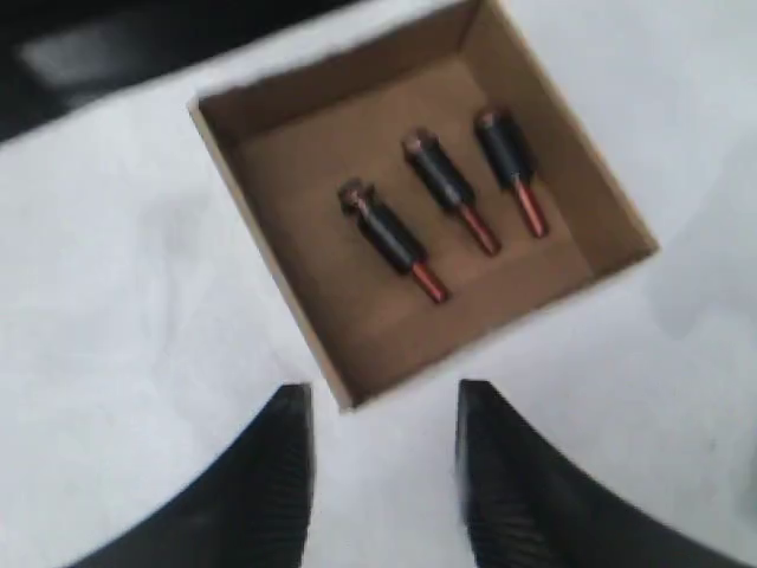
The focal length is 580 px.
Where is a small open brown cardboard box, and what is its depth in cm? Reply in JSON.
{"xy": [321, 178], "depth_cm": 31.7}
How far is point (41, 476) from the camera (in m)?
0.263
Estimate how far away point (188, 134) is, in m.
0.315
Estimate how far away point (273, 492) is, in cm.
8.0
